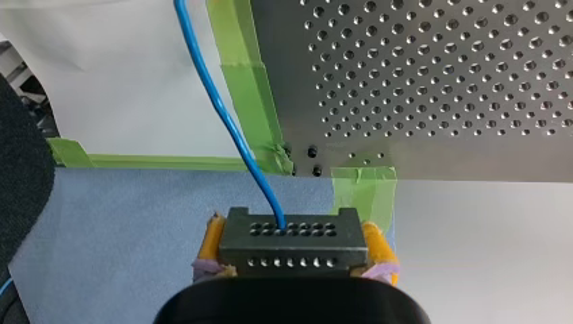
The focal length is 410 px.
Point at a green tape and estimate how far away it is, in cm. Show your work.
Location: (365, 185)
Opposite edges: (335, 199), (393, 199)
Span in the image = 393 - 335 = 58 px
True span ≈ 6.8 cm
Distance from the camera = focal length · true span / span in the image = 410 · 6.8 / 58 = 48.1 cm
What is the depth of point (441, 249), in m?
0.73
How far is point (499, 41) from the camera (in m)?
0.31
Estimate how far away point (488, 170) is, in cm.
41.1
